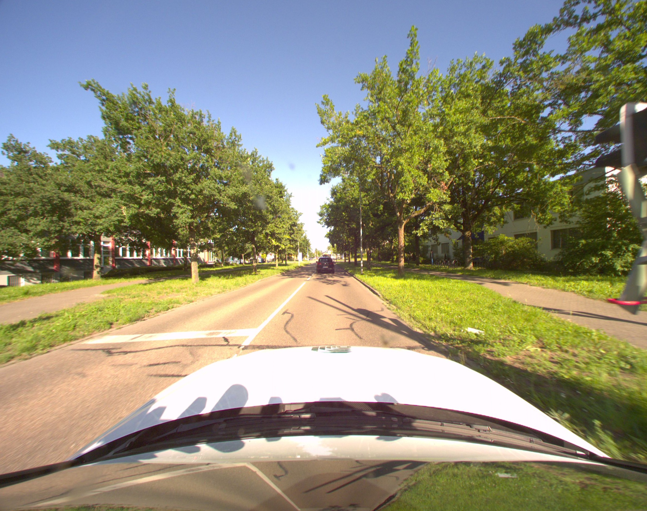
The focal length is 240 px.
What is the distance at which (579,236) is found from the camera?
16.0 metres

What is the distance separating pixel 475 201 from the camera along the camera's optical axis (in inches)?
810

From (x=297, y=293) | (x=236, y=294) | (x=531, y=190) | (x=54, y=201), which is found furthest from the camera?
(x=531, y=190)

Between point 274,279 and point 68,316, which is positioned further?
point 274,279

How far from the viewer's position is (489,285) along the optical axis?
11885 mm

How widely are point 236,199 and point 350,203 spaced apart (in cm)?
1369

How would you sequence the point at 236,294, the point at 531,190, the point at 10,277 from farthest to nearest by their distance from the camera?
the point at 10,277 > the point at 531,190 > the point at 236,294

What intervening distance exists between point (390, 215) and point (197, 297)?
69.7 ft

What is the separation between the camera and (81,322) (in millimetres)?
5700

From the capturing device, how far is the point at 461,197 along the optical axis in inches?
804

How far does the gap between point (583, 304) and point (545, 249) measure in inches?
799

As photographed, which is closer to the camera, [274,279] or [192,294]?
[192,294]

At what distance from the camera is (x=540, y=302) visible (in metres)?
7.48

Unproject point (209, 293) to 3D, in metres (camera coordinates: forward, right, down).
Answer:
(11.33, -5.55, 1.82)

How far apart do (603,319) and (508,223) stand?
23518mm

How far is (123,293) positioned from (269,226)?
1518 cm

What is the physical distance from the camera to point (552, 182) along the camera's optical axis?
16495 millimetres

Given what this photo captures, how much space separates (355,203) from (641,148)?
23600 millimetres

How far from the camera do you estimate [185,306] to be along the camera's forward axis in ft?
28.1

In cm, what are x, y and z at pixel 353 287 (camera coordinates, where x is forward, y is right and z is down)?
(1268, 136, 175)

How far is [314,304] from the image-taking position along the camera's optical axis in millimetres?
8079

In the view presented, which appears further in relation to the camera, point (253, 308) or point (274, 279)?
point (274, 279)

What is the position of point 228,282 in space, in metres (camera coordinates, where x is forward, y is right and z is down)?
(16.09, -6.65, 1.88)
